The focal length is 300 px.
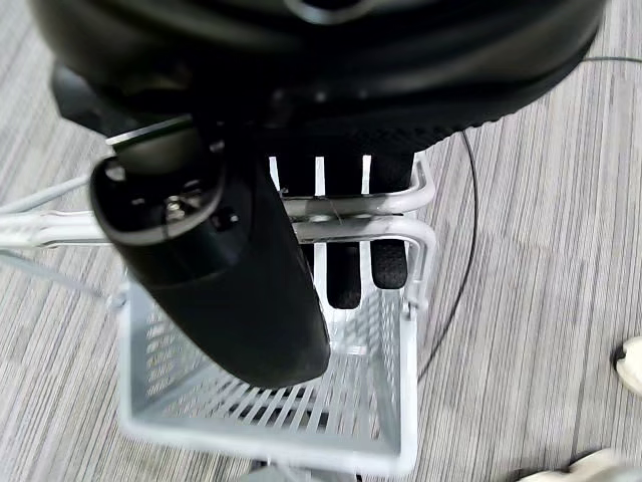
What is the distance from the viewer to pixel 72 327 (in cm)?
56.1

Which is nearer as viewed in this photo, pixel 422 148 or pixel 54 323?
pixel 422 148

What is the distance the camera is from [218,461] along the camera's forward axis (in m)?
0.53

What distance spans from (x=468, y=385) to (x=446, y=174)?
43.5cm

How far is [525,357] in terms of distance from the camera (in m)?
0.60

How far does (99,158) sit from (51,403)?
0.47 m

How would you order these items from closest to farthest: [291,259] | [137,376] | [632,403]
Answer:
[291,259]
[137,376]
[632,403]

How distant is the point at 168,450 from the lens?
1.748ft

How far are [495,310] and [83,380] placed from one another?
794 millimetres

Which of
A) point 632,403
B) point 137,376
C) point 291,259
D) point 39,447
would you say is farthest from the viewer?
point 632,403

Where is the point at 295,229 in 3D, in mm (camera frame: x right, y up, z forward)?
(-8, 7, 106)

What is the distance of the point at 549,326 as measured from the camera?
620 millimetres

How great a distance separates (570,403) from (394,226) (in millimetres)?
745

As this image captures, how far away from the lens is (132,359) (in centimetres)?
26.8

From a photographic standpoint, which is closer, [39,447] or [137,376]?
[137,376]

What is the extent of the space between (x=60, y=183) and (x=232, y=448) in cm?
63.0

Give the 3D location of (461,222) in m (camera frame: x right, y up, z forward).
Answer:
(0.305, 0.058, 0.649)

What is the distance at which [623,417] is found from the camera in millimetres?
596

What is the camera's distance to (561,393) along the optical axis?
59.6 centimetres

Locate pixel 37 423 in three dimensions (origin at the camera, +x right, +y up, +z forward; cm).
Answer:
(-49.9, -30.8, 52.9)

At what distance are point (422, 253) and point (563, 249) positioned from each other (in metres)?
0.72

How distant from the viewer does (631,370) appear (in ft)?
2.02

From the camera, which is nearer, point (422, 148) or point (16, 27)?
point (422, 148)
